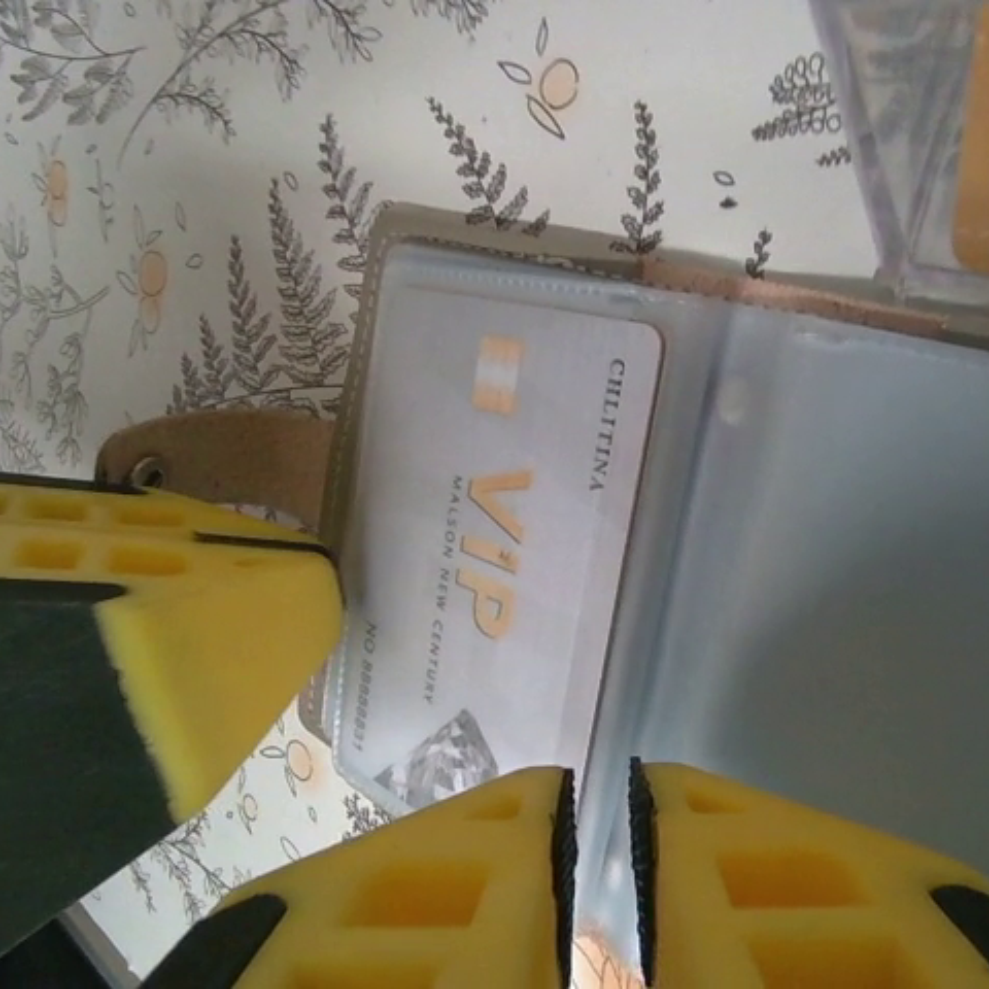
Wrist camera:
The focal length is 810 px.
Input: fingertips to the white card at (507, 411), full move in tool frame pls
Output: 1.4 centimeters left, 3.2 centimeters up, 4.5 centimeters forward
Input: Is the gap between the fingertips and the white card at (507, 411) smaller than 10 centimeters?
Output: yes
